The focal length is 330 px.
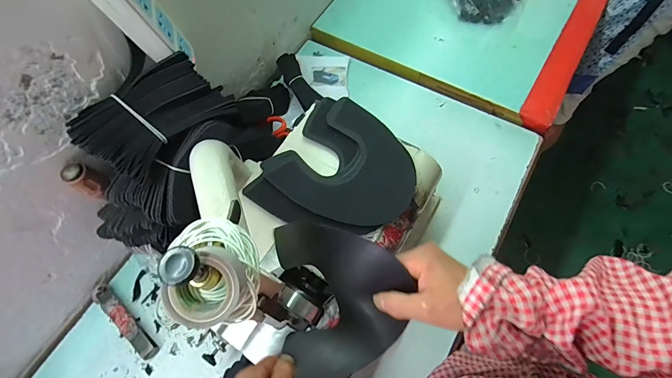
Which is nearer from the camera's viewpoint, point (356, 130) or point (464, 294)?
point (464, 294)

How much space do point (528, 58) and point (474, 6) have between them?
15.8 cm

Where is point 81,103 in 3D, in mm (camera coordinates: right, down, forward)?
(-308, -104, 396)

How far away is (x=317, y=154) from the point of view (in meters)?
0.466

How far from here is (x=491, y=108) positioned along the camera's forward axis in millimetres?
639

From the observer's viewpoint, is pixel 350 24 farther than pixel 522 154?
Yes

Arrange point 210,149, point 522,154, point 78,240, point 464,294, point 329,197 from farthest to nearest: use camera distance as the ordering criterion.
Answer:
point 522,154 → point 78,240 → point 329,197 → point 210,149 → point 464,294

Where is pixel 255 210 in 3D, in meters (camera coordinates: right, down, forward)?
(-0.108, 0.029, 0.436)

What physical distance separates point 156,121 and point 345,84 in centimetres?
39.0

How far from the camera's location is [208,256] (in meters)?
0.209

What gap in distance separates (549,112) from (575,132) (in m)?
0.974

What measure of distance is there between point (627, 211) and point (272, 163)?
148.7cm

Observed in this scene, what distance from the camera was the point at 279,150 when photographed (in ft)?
1.573

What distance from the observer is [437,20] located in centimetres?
70.6

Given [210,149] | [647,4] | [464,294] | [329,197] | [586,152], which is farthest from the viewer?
[586,152]

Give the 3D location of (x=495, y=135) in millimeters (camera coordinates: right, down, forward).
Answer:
(300, -100, 615)

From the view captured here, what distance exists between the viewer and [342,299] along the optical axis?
0.355 meters

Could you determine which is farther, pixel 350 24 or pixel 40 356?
pixel 350 24

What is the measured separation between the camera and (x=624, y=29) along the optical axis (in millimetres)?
726

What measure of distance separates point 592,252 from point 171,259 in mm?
1494

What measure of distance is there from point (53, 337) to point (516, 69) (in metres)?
0.957

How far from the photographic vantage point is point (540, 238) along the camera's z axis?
1.240m

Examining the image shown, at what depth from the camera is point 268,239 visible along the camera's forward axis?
423mm
